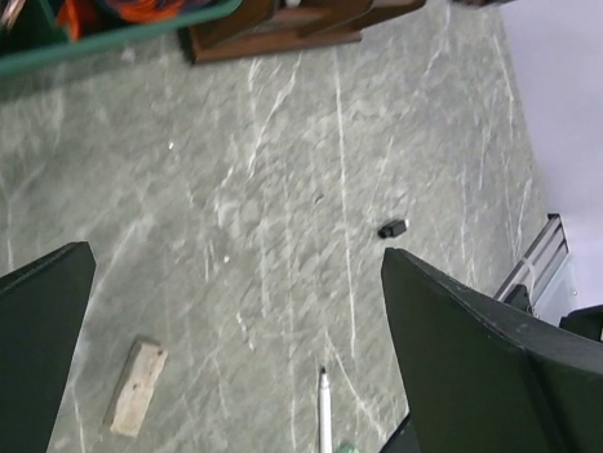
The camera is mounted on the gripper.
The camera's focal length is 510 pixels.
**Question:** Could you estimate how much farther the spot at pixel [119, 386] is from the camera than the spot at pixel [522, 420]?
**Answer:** about 0.237 metres

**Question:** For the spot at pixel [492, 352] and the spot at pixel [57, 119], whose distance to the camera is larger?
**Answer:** the spot at pixel [57, 119]

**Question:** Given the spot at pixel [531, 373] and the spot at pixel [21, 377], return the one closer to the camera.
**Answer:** the spot at pixel [531, 373]

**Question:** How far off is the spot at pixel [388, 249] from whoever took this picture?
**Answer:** about 0.151 metres

